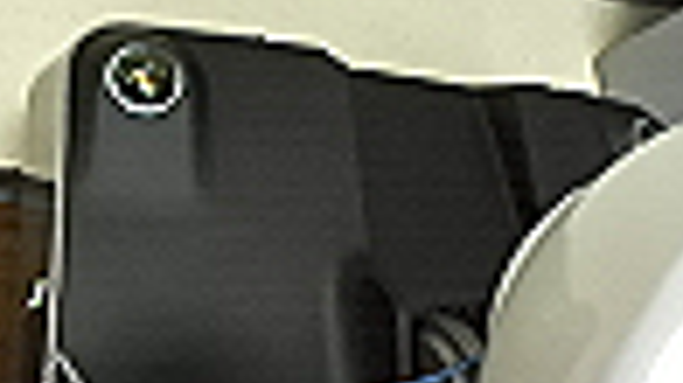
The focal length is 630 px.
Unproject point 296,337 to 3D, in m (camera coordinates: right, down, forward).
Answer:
(-0.031, 0.104, 0.451)

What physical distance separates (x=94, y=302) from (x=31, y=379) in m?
0.06

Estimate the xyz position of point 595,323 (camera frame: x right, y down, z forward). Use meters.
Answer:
(0.066, 0.034, 0.161)

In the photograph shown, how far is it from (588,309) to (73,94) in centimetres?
39.6

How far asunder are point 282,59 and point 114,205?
0.603 ft

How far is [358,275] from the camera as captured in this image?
0.48m

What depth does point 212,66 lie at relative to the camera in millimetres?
504

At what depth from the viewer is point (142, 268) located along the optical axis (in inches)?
17.13

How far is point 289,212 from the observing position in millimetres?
486

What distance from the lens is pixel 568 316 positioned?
6.74 inches

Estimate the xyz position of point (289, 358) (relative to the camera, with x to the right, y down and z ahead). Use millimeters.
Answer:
(-36, 117, 444)

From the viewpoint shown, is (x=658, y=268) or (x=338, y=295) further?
(x=338, y=295)

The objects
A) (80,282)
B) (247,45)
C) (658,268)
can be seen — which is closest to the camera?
(658,268)

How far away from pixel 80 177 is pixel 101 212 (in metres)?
0.03

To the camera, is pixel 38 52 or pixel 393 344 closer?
pixel 393 344

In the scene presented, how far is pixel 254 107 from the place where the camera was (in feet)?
1.66

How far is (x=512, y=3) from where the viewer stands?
0.94 m

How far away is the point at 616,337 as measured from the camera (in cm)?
15.2

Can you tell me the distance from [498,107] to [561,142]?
0.246 feet

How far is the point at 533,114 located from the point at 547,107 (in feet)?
0.09

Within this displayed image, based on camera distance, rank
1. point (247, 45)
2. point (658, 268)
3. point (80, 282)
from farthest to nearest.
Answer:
point (247, 45) > point (80, 282) > point (658, 268)

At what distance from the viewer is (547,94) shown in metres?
0.67
